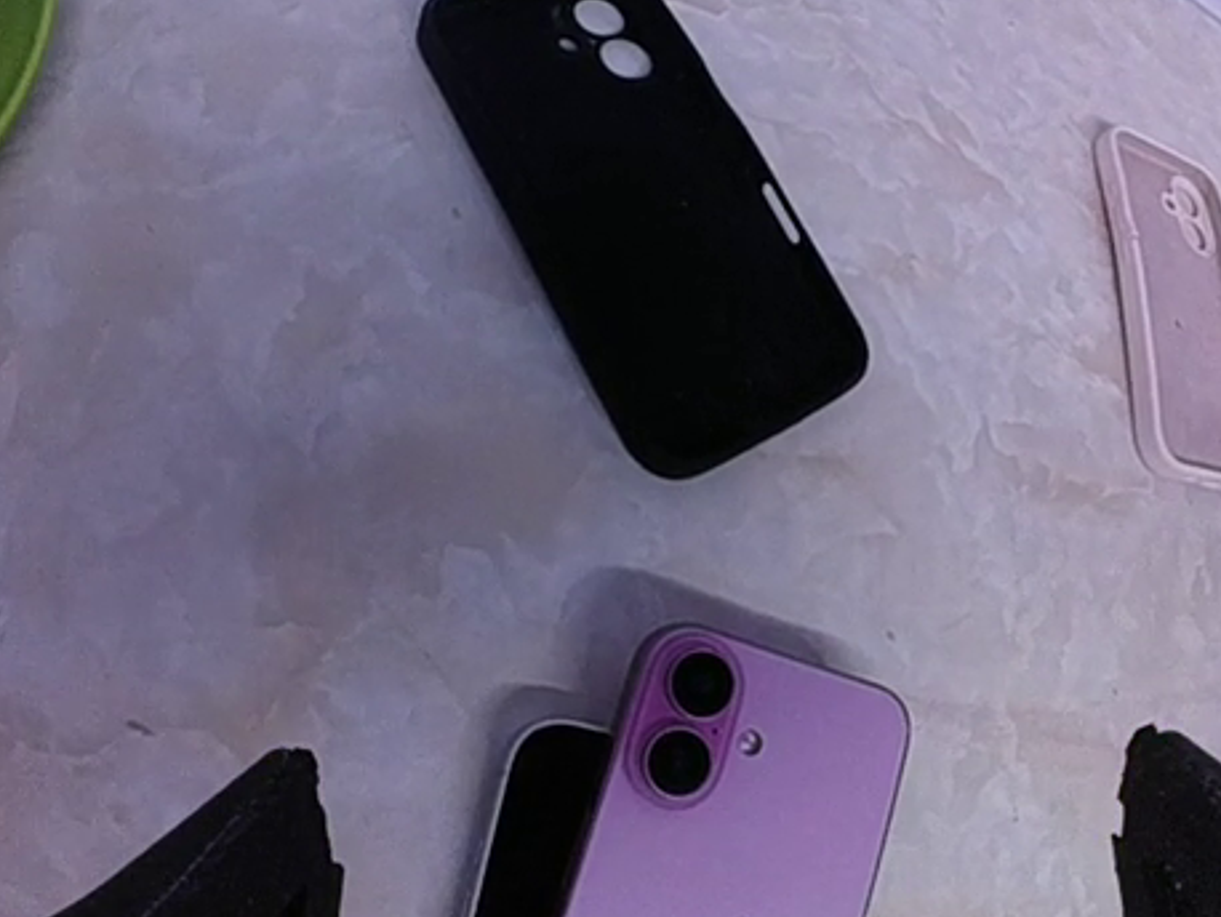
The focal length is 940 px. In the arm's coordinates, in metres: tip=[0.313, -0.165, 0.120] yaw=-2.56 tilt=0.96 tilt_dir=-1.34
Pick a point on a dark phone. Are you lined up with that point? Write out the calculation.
Dark phone: pixel (558, 766)
Spot straight below the gripper: (505, 774)
Gap right in the image ≈ 0.011 m
Gap up in the image ≈ 0.001 m
Image right, in the arm's axes = (cos(yaw), sin(yaw)) = (cos(-2.56), sin(-2.56)) = (-0.836, -0.549)
Image up, in the arm's axes = (-sin(yaw), cos(yaw)) = (0.549, -0.836)
Move = gap right · image right + gap up · image up = 0.011 · (-0.836, -0.549) + 0.001 · (0.549, -0.836) = (-0.009, -0.007) m
Target = tip + move = (0.313, -0.165) + (-0.009, -0.007) = (0.304, -0.172) m
Distance to move = √((-0.009)² + (-0.007)²) = 0.011 m
Lined up (within 0.02 m)? 0.011 < 0.02, so yes
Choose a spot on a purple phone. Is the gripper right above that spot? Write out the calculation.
Purple phone: pixel (729, 857)
Spot straight below the gripper: (505, 774)
Gap right in the image ≈ 0.046 m
Gap up in the image ≈ -0.019 m
Image right, in the arm's axes = (cos(yaw), sin(yaw)) = (cos(-2.56), sin(-2.56)) = (-0.836, -0.549)
Image up, in the arm's axes = (-sin(yaw), cos(yaw)) = (0.549, -0.836)
Move = gap right · image right + gap up · image up = 0.046 · (-0.836, -0.549) + (-0.019) · (0.549, -0.836) = (-0.049, -0.009) m
Target = tip + move = (0.313, -0.165) + (-0.049, -0.009) = (0.264, -0.174) m
Distance to move = √((-0.049)² + (-0.009)²) = 0.050 m
Lined up (within 0.02 m)? 0.050 ≥ 0.02, so no
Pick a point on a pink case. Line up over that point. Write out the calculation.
Pink case: pixel (1198, 385)
Spot straight below the gripper: (505, 774)
Gap right in the image ≈ 0.259 m
Gap up in the image ≈ 0.126 m
Image right, in the arm's axes = (cos(yaw), sin(yaw)) = (cos(-2.56), sin(-2.56)) = (-0.836, -0.549)
Image up, in the arm's axes = (-sin(yaw), cos(yaw)) = (0.549, -0.836)
Move = gap right · image right + gap up · image up = 0.259 · (-0.836, -0.549) + 0.126 · (0.549, -0.836) = (-0.147, -0.248) m
Target = tip + move = (0.313, -0.165) + (-0.147, -0.248) = (0.166, -0.413) m
Distance to move = √((-0.147)² + (-0.248)²) = 0.288 m
Lined up before the move (within 0.02 m)? 0.288 ≥ 0.02, so no
